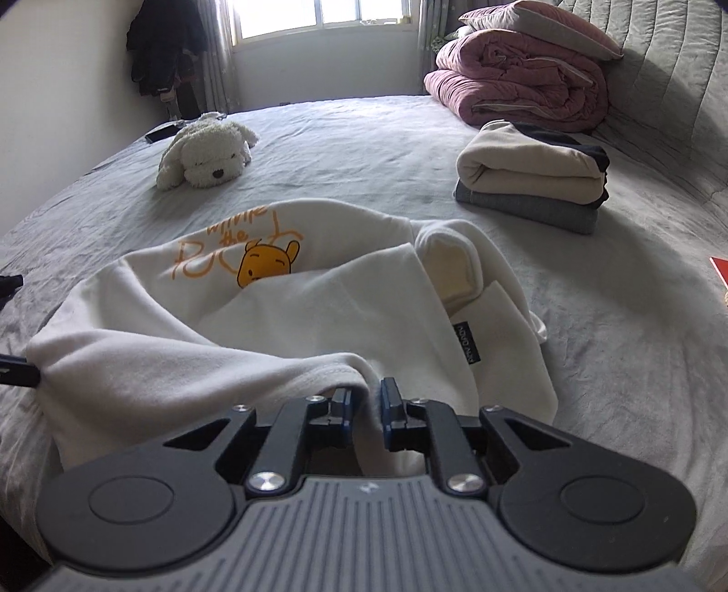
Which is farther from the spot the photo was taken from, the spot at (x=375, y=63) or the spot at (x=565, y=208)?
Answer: The spot at (x=375, y=63) is the more distant one.
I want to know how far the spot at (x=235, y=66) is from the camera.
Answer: The camera is 80.5 in from the spot at (x=235, y=66).
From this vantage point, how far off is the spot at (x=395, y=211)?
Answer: Roughly 16.3 in from the viewpoint.
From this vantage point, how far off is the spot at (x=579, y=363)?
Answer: It's about 8.6 in away.
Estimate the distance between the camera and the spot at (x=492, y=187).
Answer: Approximately 15.5 in.
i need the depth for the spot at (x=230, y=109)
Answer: Approximately 85.9 in.
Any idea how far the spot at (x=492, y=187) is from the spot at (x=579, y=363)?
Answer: Somewhere around 10.2 in.
